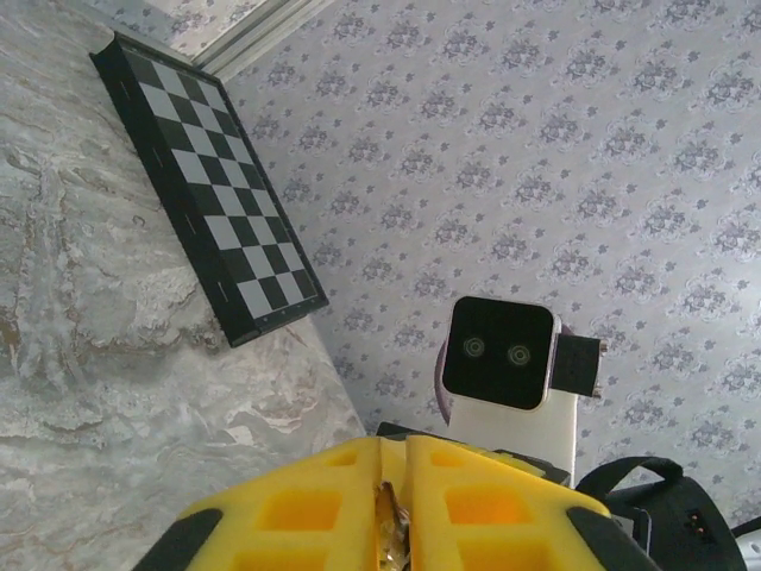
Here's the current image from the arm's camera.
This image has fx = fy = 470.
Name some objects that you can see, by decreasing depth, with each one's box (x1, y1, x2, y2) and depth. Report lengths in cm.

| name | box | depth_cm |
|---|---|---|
| black checkerboard box | [92, 34, 327, 346] | 52.7 |
| black portable speaker | [577, 457, 747, 571] | 19.9 |

